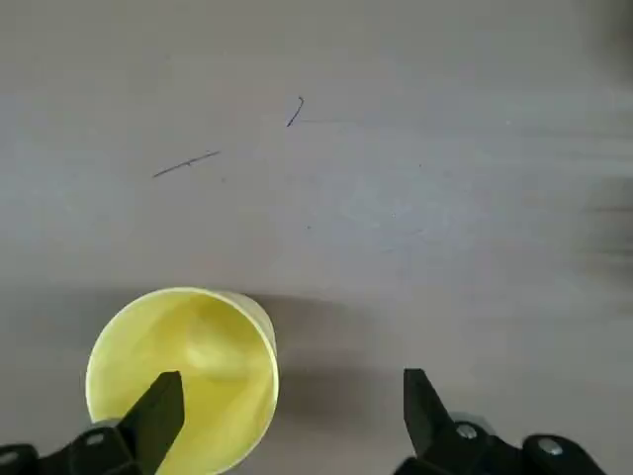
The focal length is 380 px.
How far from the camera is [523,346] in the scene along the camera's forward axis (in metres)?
0.231

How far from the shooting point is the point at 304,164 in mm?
235

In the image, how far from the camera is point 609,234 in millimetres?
233

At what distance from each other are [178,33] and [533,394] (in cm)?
31.2

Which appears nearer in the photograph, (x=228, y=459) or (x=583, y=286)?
(x=228, y=459)

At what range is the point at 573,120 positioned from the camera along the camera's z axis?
23.6cm

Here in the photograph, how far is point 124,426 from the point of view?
4.18 inches

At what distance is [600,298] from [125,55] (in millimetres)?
330

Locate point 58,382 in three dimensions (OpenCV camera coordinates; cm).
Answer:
(-15.7, 8.7, 23.1)

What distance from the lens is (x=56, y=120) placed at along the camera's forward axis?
0.775 ft

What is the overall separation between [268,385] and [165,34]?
0.219m

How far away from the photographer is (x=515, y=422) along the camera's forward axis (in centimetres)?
22.9

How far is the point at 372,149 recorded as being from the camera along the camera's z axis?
0.235m

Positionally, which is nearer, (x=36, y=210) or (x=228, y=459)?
(x=228, y=459)

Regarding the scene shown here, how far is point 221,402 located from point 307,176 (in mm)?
136

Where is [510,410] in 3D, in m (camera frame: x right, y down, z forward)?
(0.117, 0.103, 0.229)

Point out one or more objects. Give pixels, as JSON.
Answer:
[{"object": "yellow IKEA cup", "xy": [186, 374]}]
